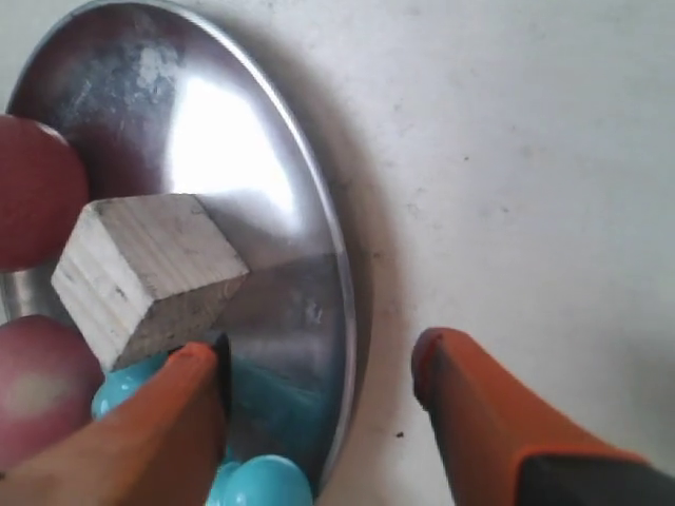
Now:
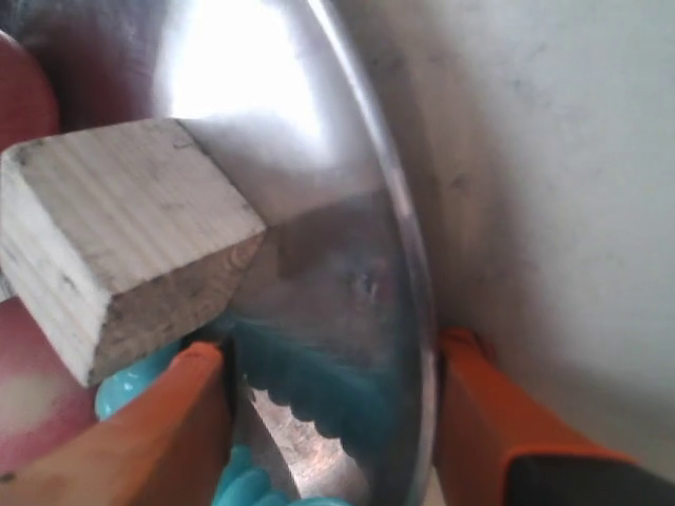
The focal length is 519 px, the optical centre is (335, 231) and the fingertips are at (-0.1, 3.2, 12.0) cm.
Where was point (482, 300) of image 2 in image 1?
[385, 326]
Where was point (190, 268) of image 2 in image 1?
[199, 291]
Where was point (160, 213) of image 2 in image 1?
[183, 255]
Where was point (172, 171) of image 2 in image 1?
[190, 228]
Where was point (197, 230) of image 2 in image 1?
[206, 268]
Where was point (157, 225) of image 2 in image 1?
[181, 261]
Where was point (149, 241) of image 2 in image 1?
[176, 271]
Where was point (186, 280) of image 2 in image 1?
[193, 300]
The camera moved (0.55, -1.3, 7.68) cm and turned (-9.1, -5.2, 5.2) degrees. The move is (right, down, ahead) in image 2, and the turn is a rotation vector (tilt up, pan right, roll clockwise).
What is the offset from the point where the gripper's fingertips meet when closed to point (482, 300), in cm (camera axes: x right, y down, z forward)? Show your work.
In image 1: (385, 326)
Lens distortion: small
Corrected for the turn = (385, 326) rotated by (9.1, 5.2, -5.2) degrees = (437, 236)
Parallax in y = 236 − 300 = -64 px
Pixels from centre = 236 − 231 = 5 px
Depth = (focal length × move down − pixels from centre × move ahead) / parallax = (519 × (-1.3) − 5 × 7.68) / (-64) = (-674.7 − 38.4) / (-64) = -713.1 / (-64) = 11.1 cm
Right of the camera = (x − centre x) × depth / focal length = (482 − 335) × 11.1 / 519 = 3.1 cm
Down from the camera = (y − centre y) × depth / focal length = (300 − 231) × 11.1 / 519 = 1.5 cm
From the fingertips = (right, down, depth) − fingertips = (3.1, 1.5, 11.1) − (-0.1, 3.2, 12.0) = (3.2, -1.7, -0.9) cm
Between the fingers? no
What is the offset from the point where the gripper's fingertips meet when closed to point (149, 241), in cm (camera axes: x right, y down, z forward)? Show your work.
In image 1: (176, 271)
Lens distortion: small
Corrected for the turn = (176, 271) rotated by (9.1, 5.2, -5.2) degrees = (227, 200)
Parallax in x = 227 − 149 = 78 px
Pixels from centre = 227 − 335 = -108 px
Depth = (focal length × move right − pixels from centre × move ahead) / parallax = (519 × 0.55 − (-108) × 7.68) / 78 = (285.45 − (-829.44)) / 78 = 1114.89 / 78 = 14.3 cm
Right of the camera = (x − centre x) × depth / focal length = (149 − 335) × 14.3 / 519 = -5.1 cm
Down from the camera = (y − centre y) × depth / focal length = (241 − 231) × 14.3 / 519 = 0.3 cm
From the fingertips = (right, down, depth) − fingertips = (-5.1, 0.3, 14.3) − (-0.1, 3.2, 12.0) = (-5.0, -2.9, 2.3) cm
Between the fingers? no
